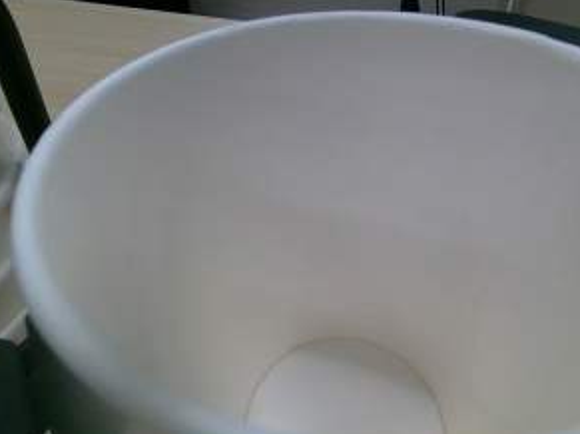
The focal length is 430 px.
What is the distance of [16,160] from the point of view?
0.09 metres

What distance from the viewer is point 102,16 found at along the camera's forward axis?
0.45m

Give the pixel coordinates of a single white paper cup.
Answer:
(361, 231)

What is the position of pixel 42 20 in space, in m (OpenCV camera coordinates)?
(-0.251, -0.199, 0.448)

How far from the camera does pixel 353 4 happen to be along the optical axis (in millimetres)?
1355

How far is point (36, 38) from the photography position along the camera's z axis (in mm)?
409

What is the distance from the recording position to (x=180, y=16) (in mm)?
435

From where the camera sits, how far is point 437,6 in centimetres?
125.6

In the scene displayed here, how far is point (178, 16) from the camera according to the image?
435 millimetres

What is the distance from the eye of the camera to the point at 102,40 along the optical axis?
0.40m

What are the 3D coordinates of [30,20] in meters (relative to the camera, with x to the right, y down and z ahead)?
(-0.264, -0.200, 0.450)
